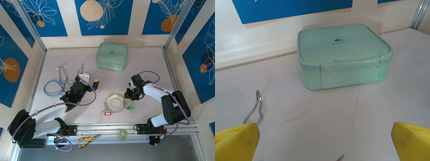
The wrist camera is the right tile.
deeper object, the spot at x=276, y=146 vs the mint case at x=342, y=53 ... The mint case at x=342, y=53.
camera proximity the spot at x=396, y=130 vs the spot at x=303, y=84 ... The spot at x=396, y=130.
the spot at x=304, y=78 depth (from camera) ... 0.357m.
depth gap the spot at x=242, y=87 vs the spot at x=319, y=129 ... 0.108m.
